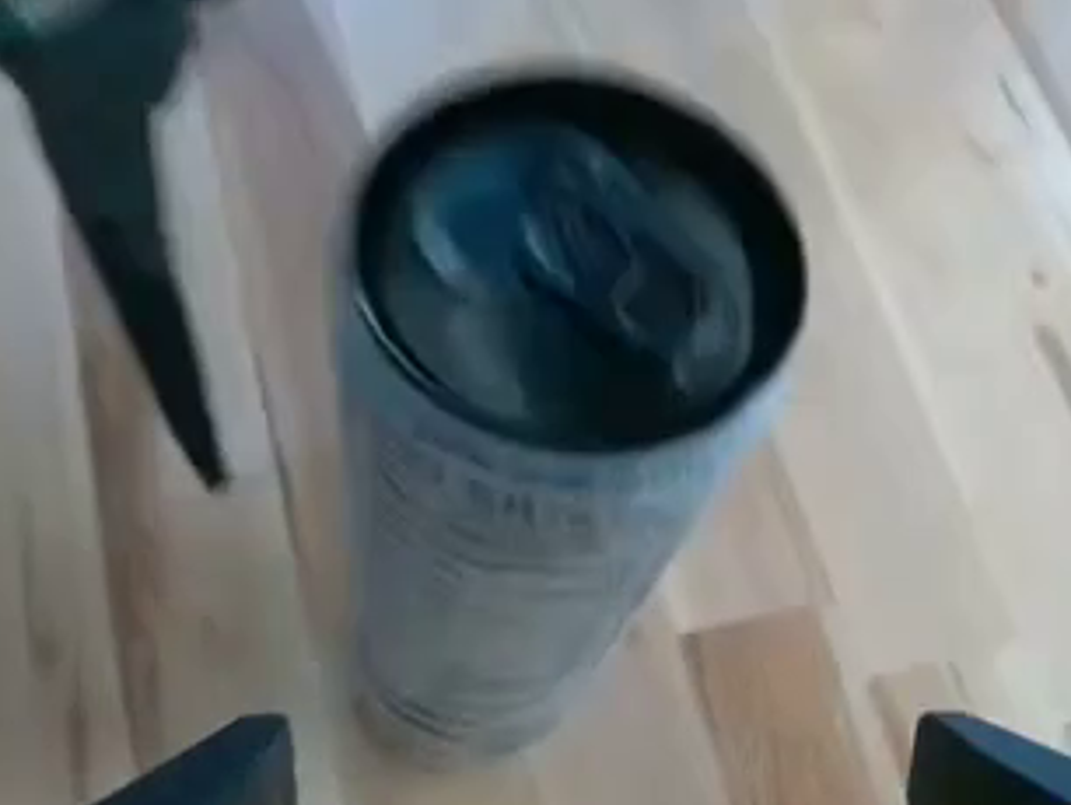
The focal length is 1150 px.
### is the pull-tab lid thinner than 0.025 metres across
nope

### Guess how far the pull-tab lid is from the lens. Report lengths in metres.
0.133 metres

